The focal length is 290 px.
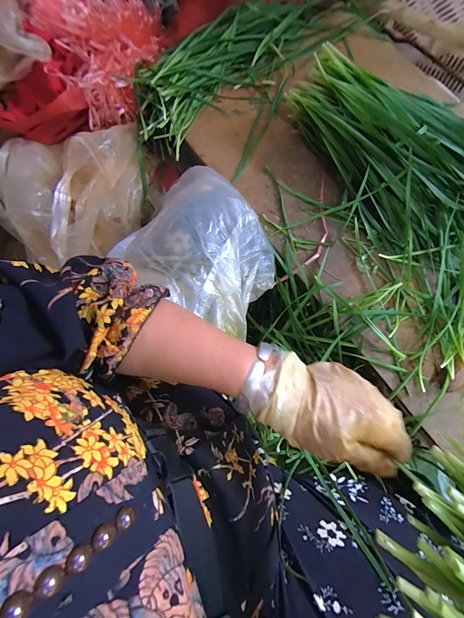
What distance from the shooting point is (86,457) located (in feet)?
0.57

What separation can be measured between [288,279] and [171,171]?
0.36m

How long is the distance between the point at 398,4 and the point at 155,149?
0.58m

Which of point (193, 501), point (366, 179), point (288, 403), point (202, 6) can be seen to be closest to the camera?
point (288, 403)

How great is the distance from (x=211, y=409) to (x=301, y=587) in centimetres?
21.5

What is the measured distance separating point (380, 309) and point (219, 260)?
0.834ft

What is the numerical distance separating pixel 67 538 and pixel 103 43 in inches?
32.79

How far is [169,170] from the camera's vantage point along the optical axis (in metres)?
0.60

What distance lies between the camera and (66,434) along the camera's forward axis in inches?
6.95

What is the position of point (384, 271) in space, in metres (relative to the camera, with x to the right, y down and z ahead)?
(0.251, -0.064, 0.442)

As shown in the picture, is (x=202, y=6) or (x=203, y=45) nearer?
(x=203, y=45)

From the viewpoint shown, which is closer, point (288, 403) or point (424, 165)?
point (288, 403)

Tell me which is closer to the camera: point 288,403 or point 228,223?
point 288,403

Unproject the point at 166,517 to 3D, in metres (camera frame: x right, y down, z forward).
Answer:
(-0.037, 0.123, 0.185)

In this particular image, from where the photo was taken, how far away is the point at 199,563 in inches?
8.70

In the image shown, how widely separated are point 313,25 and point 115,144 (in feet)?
1.50

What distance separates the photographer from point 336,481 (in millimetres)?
445

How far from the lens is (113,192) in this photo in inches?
21.65

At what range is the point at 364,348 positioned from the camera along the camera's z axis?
431mm

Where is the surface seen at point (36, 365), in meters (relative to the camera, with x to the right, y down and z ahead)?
(-0.133, 0.037, 0.215)

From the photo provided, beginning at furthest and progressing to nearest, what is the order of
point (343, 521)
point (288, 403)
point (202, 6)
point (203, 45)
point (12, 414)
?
point (202, 6)
point (203, 45)
point (343, 521)
point (288, 403)
point (12, 414)

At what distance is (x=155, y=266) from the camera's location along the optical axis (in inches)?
15.09

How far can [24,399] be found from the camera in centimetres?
18.0
